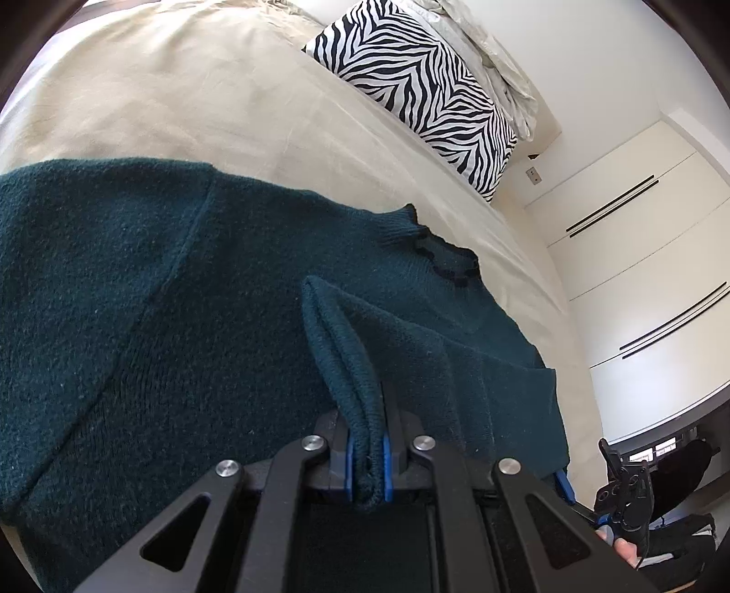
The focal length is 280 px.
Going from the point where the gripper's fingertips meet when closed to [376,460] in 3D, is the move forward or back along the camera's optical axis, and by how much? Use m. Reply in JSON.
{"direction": "back", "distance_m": 0.051}

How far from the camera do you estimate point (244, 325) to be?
0.342 feet

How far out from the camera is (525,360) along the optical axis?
295 millimetres

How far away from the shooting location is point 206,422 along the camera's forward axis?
79 mm

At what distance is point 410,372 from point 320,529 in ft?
0.32

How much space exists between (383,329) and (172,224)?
0.385ft

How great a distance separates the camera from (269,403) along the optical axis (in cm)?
9.9

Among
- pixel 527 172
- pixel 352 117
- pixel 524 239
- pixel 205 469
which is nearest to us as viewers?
pixel 205 469

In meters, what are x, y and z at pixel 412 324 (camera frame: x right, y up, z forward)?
(0.030, -0.007, 0.176)

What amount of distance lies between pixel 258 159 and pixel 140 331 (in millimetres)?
132

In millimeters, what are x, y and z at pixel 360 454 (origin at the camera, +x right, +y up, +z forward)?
(-2, -44, 80)

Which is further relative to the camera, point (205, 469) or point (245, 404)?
point (245, 404)

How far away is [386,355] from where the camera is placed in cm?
14.8

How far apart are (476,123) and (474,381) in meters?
0.65

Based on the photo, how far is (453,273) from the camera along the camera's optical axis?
0.808 feet

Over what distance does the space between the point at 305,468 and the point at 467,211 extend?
449 millimetres

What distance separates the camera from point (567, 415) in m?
0.39

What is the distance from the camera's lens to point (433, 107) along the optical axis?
1.609 feet

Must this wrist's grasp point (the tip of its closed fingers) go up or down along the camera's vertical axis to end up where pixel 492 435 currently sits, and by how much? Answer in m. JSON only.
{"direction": "down", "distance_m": 0.064}

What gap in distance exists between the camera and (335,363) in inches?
4.16

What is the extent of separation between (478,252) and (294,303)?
30.2 cm

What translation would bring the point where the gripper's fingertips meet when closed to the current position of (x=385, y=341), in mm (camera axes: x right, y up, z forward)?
(11, 20, 20)

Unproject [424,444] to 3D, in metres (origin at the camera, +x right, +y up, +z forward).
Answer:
(0.018, -0.040, 0.077)

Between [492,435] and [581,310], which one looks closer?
[492,435]

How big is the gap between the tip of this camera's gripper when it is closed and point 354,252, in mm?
83

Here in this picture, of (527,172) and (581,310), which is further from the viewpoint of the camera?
(527,172)

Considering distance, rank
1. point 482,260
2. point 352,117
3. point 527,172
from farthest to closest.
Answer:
point 527,172 → point 482,260 → point 352,117
